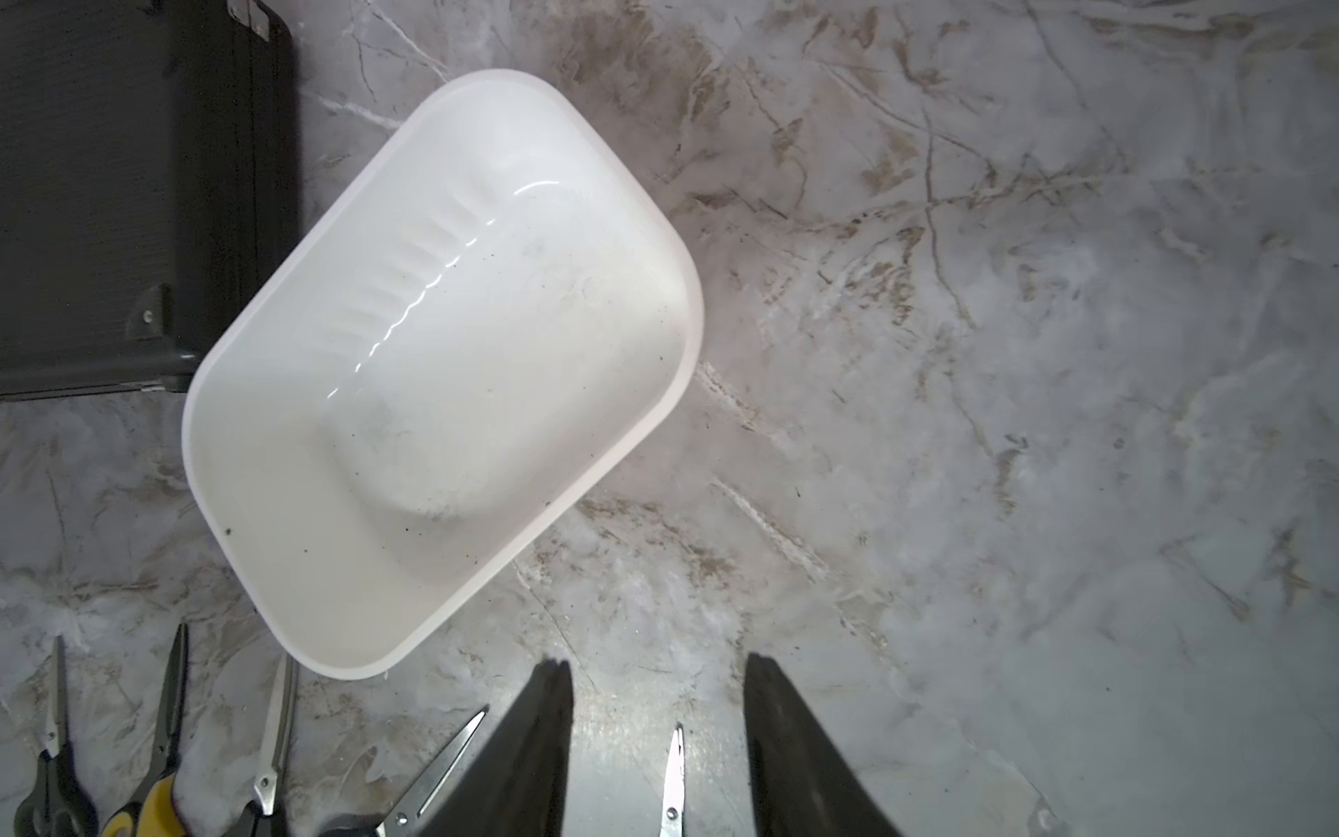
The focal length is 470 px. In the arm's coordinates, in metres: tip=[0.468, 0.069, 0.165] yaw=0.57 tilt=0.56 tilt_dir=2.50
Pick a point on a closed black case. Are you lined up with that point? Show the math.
Closed black case: pixel (109, 180)
Spot straight below the gripper: (725, 539)
Gap right in the picture: about -0.312 m
Gap up in the picture: about 0.170 m
Picture right, in the arm's axes = (cos(yaw), sin(yaw)) = (cos(0.57), sin(0.57)) = (0.842, 0.540)
Picture up, in the arm's axes = (-sin(yaw), cos(yaw)) = (-0.540, 0.842)
Move = gap right * picture right + gap up * picture up = -0.312 * (0.842, 0.540) + 0.170 * (-0.540, 0.842) = (-0.355, -0.025) m
New position = tip + move = (0.468, 0.069) + (-0.355, -0.025) = (0.113, 0.044) m
Distance to move = sqrt((-0.355)^2 + (-0.025)^2) = 0.356 m
Lined up (within 0.02 m)? 0.356 >= 0.02, so no
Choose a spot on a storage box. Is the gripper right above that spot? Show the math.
Storage box: pixel (449, 404)
Spot straight below the gripper: (725, 539)
Gap right in the picture: about -0.158 m
Gap up in the picture: about 0.065 m
Picture right, in the arm's axes = (cos(yaw), sin(yaw)) = (cos(0.57), sin(0.57)) = (0.842, 0.540)
Picture up, in the arm's axes = (-sin(yaw), cos(yaw)) = (-0.540, 0.842)
Move = gap right * picture right + gap up * picture up = -0.158 * (0.842, 0.540) + 0.065 * (-0.540, 0.842) = (-0.168, -0.031) m
New position = tip + move = (0.468, 0.069) + (-0.168, -0.031) = (0.300, 0.038) m
Distance to move = sqrt((-0.168)^2 + (-0.031)^2) = 0.171 m
Lined up (within 0.02 m)? 0.171 >= 0.02, so no
